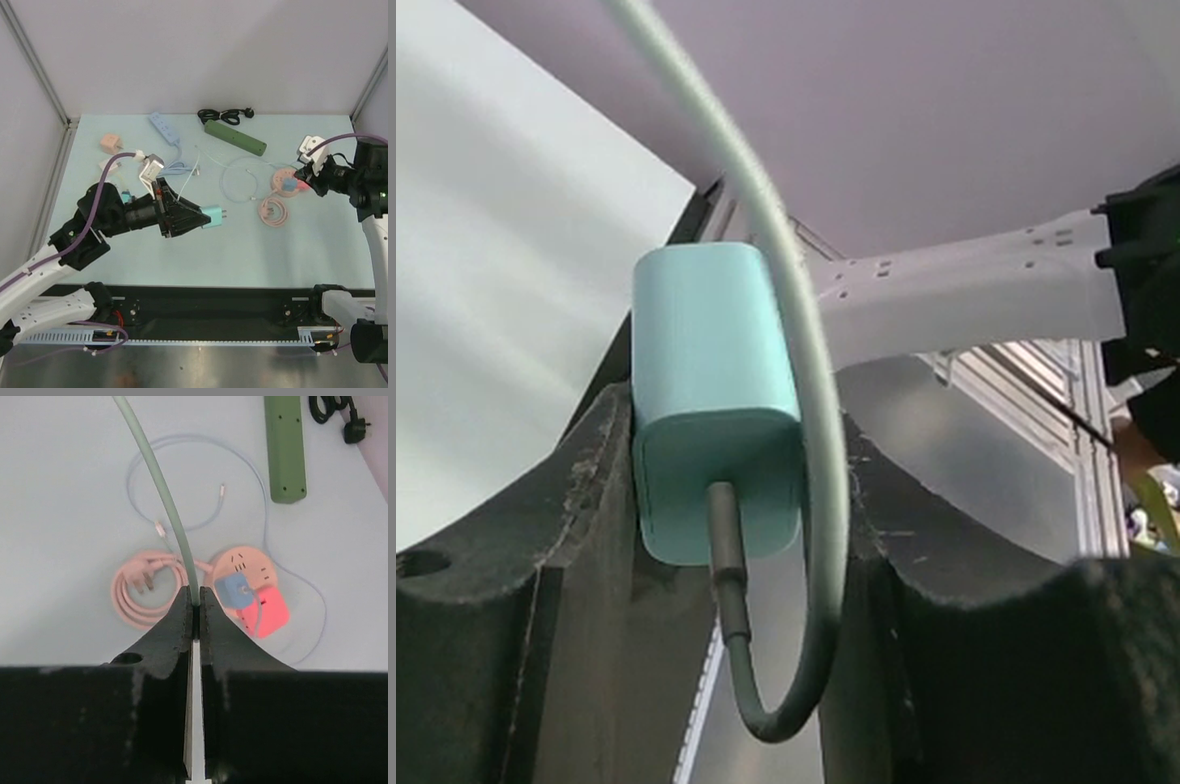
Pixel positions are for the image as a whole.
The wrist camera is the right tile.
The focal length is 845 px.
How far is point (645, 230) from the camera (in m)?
0.734
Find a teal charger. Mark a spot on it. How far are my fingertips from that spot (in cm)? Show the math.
Where the fingertips would meet: pixel (721, 399), depth ≈ 14.9 cm
Teal charger: pixel (716, 410), depth ≈ 12.7 cm
Ahead = object depth - fingertip depth = 12.7 - 14.9 = -2.2 cm
Right of the fingertips ≈ 0.0 cm
Down from the fingertips ≈ -0.1 cm
Distance = √(ahead² + right² + down²) = √((-2.2)² + 0.0² + (-0.1)²) = 2.2 cm
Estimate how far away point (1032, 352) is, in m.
1.042
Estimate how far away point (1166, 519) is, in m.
2.479
